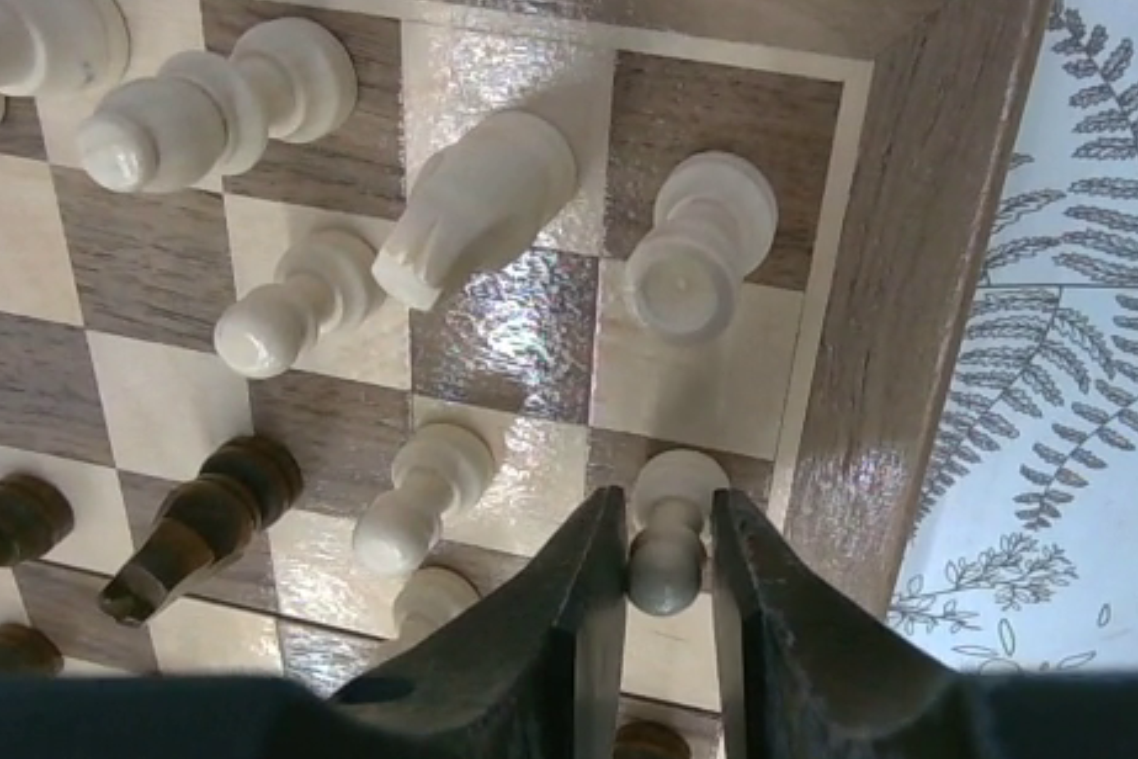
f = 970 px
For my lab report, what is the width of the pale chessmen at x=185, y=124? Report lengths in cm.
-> 1.5 cm.
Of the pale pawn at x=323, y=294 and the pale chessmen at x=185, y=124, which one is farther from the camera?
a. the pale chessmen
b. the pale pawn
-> b
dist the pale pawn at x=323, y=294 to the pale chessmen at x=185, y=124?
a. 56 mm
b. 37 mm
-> b
